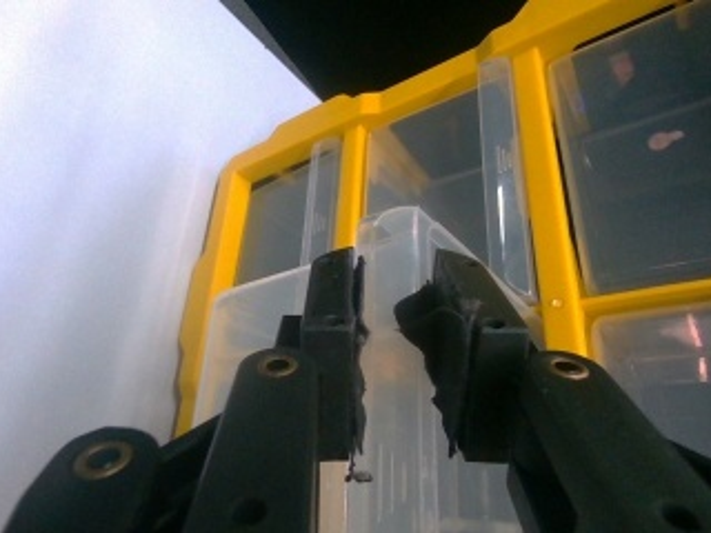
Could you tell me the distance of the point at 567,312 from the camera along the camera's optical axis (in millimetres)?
163

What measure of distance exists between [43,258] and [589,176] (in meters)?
0.246

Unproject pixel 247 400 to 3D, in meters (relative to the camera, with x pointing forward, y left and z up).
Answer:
(0.064, 0.014, -0.018)

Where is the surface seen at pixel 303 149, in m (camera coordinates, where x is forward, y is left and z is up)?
(0.288, 0.031, 0.070)

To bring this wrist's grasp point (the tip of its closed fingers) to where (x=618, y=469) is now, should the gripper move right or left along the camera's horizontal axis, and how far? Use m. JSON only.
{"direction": "right", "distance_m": 0.022}

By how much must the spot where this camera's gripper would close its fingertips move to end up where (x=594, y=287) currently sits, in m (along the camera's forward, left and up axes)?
(0.055, -0.076, -0.001)

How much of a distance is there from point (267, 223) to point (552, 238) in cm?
17.3

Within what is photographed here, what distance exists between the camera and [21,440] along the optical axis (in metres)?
0.206

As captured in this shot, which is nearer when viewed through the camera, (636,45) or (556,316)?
(556,316)

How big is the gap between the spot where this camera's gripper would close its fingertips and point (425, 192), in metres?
0.128

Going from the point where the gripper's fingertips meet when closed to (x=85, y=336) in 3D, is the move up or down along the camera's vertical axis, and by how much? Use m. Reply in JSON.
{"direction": "down", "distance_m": 0.028}

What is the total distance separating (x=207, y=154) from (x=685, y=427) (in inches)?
11.71

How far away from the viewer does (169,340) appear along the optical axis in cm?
27.4

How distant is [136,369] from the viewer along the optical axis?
25.5cm

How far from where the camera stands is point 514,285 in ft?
0.566

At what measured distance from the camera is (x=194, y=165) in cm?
31.6

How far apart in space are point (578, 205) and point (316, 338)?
0.143 meters

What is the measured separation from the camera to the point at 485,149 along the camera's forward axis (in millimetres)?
198

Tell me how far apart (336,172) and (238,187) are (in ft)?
0.272

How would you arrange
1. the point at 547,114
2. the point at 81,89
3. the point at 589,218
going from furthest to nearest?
the point at 81,89, the point at 547,114, the point at 589,218

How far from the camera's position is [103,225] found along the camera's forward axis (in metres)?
0.256

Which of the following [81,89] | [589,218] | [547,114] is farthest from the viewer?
[81,89]

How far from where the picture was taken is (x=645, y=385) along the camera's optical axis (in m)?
0.150

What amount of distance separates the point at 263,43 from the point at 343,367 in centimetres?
39.9

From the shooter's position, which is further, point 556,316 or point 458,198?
point 458,198

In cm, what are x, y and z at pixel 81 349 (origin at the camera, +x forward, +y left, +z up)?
(23.4, 13.5, -4.1)

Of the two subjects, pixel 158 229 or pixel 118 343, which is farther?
pixel 158 229
